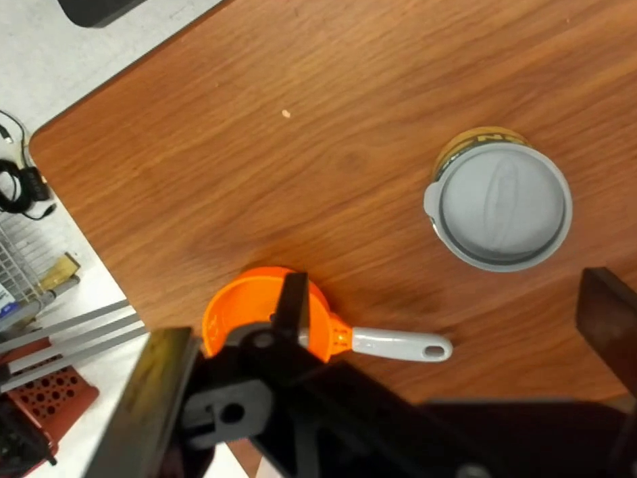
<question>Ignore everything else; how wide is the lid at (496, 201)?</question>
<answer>Looks like 6.5 centimetres.</answer>
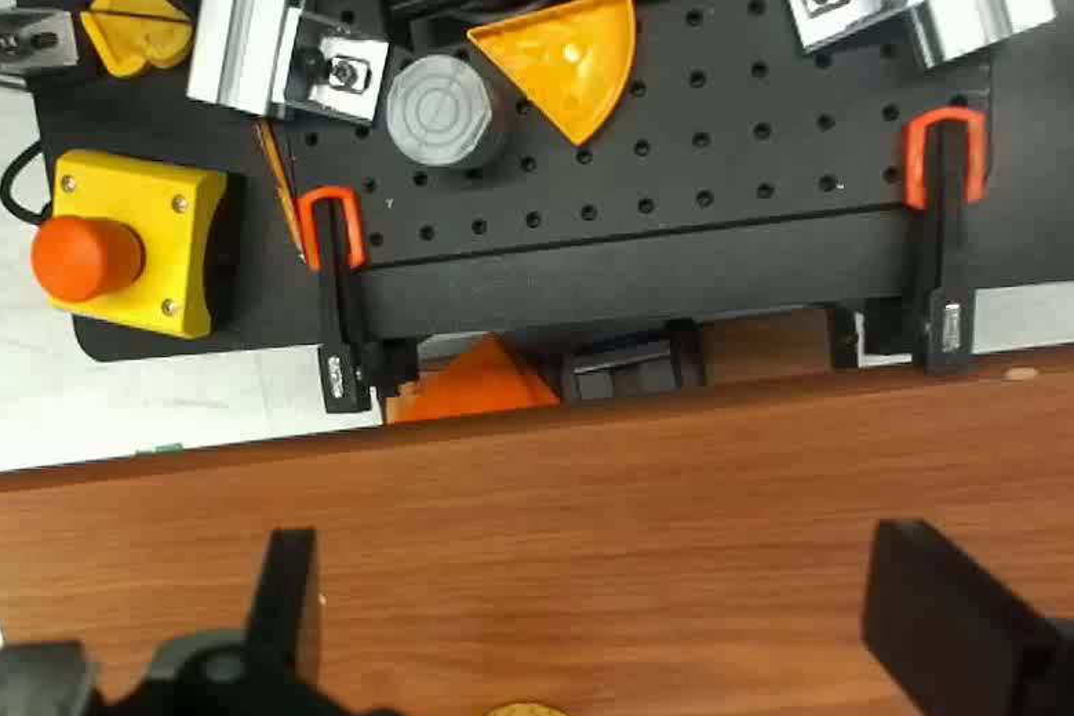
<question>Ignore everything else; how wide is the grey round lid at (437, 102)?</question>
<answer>Looks like 4.5 centimetres.</answer>
